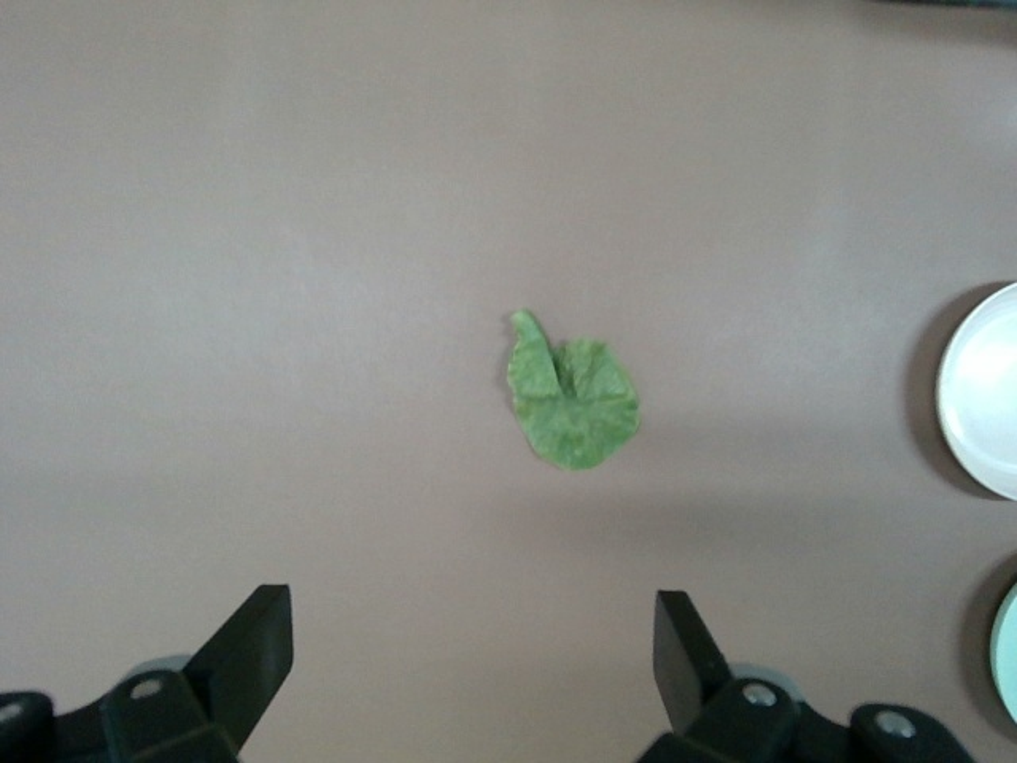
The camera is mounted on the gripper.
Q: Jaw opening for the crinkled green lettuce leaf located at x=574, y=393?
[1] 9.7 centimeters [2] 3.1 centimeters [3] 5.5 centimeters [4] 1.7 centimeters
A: [1]
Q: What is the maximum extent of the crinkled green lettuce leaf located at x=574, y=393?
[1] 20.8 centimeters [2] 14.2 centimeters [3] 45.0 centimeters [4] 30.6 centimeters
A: [2]
